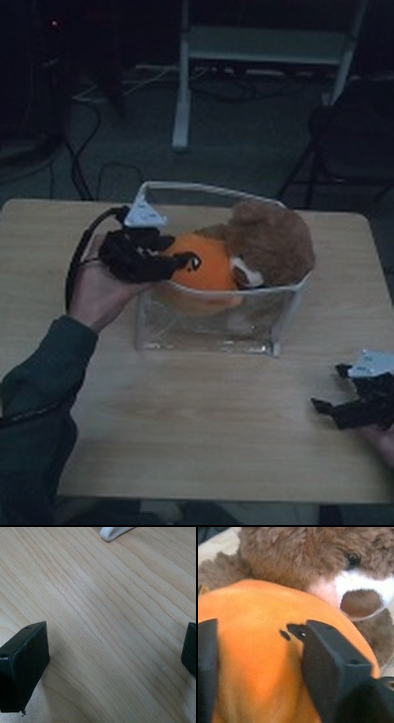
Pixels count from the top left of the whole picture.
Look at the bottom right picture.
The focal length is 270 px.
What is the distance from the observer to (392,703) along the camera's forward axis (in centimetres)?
7.0

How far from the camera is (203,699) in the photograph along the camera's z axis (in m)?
0.07

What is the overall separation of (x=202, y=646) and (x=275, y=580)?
104 millimetres

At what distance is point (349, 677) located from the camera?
0.08 meters

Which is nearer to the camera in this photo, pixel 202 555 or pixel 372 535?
pixel 372 535

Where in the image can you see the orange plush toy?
[266, 689]

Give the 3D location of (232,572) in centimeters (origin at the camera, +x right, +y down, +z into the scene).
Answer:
(-4.9, -4.0, 20.2)

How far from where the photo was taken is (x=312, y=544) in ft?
0.52

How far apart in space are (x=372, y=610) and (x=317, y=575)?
48mm

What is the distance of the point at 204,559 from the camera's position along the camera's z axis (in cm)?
44.6

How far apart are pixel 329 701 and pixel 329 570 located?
0.327ft

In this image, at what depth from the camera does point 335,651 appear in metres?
0.09

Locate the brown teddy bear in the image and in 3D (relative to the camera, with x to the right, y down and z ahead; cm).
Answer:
[345, 542], at (2.6, -4.5, 15.6)

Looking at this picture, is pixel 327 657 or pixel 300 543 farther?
pixel 300 543

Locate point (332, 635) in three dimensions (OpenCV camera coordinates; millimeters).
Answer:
(12, 4, 97)

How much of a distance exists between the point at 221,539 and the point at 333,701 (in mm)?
472

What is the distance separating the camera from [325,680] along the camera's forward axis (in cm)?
8.5

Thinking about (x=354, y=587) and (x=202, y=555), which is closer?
(x=354, y=587)

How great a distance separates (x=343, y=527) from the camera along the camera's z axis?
0.15m
